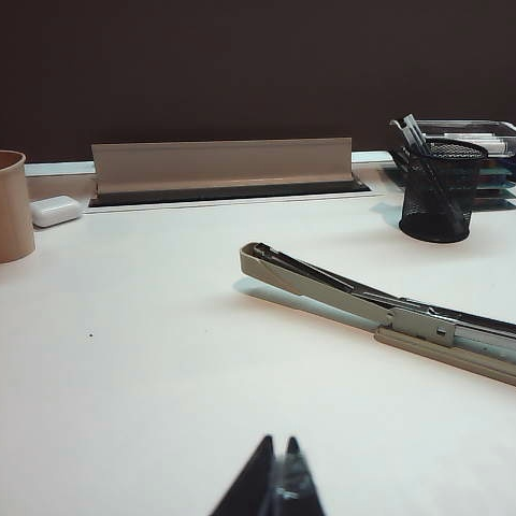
- How far is the fingertip position from the stapler at 424,323? A rough figure will do.
- 11 inches
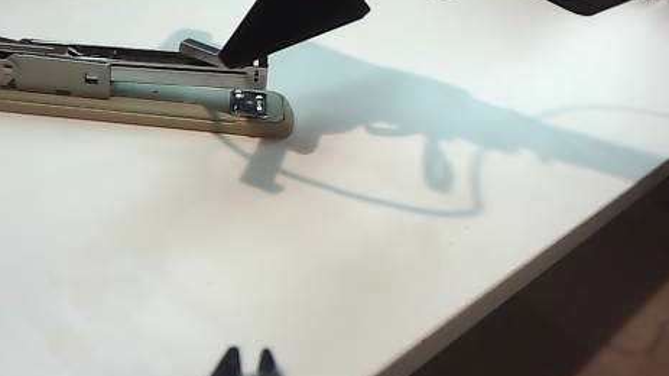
- How far is the fingertip position from the stapler at 126,87? A rough figure will do.
- 11 inches
